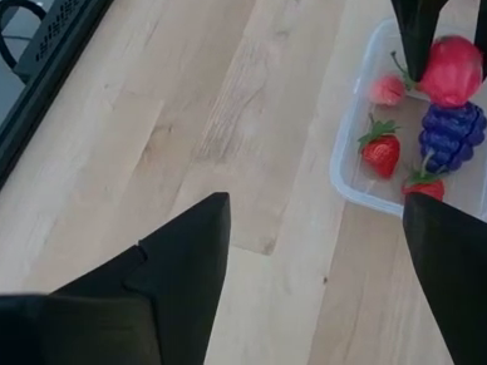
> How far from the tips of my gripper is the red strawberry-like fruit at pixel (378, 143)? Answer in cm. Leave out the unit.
23.3
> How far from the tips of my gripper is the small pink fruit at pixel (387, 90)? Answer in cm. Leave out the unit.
26.9
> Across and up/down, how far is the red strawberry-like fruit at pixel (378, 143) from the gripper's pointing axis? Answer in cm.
right 6.7; down 5.7
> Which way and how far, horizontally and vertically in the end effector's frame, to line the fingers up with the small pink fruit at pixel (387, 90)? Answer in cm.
right 8.0; down 2.3
